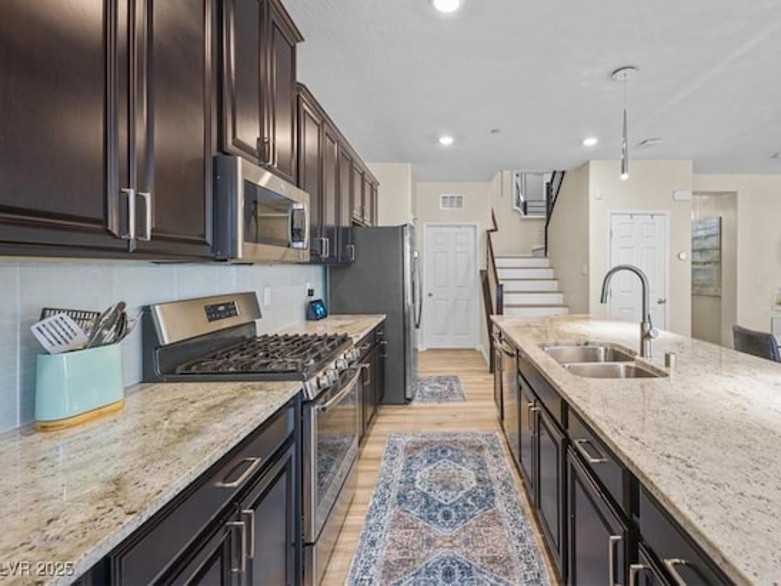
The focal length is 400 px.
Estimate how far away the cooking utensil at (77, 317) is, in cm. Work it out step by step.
Opposite edges: (41, 310), (95, 322)
True size ≈ 16.6 cm
Size in pixels = √((95 − 41)² + (322 − 310)²) = 55 px
Depth = focal length × true size ÷ size in pixels = 400 × 16.6 ÷ 55 = 120.7 cm
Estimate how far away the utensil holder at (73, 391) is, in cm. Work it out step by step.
Opposite edges: (35, 386), (124, 386)
True size ≈ 24.4 cm
Size in pixels = 124 − 35 = 89 px
Depth = focal length × true size ÷ size in pixels = 400 × 24.4 ÷ 89 = 109.7 cm
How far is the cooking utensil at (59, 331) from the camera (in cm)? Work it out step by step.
Opposite edges: (32, 333), (86, 333)
True size ≈ 14.9 cm
Size in pixels = 86 − 32 = 54 px
Depth = focal length × true size ÷ size in pixels = 400 × 14.9 ÷ 54 = 110.4 cm
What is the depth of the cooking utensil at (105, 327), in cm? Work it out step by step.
Opposite edges: (124, 301), (85, 347)
True size ≈ 18.1 cm
Size in pixels = √((124 − 85)² + (347 − 301)²) = 60 px
Depth = focal length × true size ÷ size in pixels = 400 × 18.1 ÷ 60 = 120.7 cm
